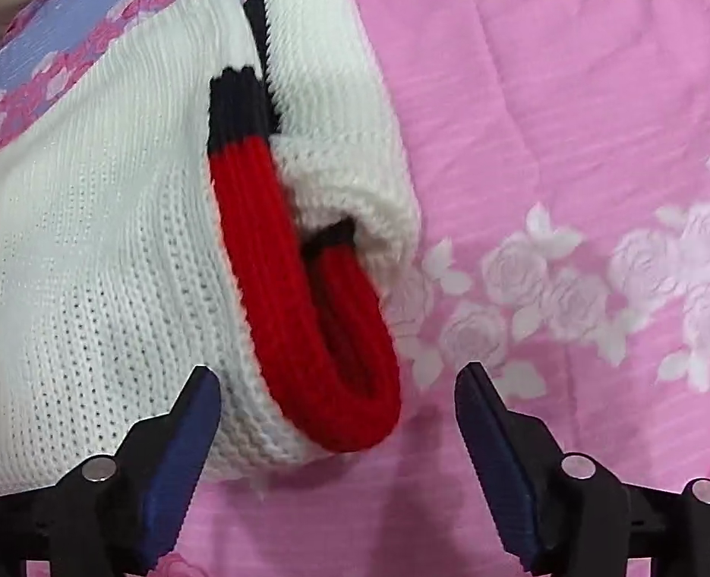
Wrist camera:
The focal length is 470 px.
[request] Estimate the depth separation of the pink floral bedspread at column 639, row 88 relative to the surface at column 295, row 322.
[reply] 0.031 metres
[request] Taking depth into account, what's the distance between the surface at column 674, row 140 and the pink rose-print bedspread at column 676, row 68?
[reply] 0.039 metres
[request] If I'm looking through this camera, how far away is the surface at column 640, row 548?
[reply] 0.065 metres
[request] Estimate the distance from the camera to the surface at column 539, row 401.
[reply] 0.132 metres
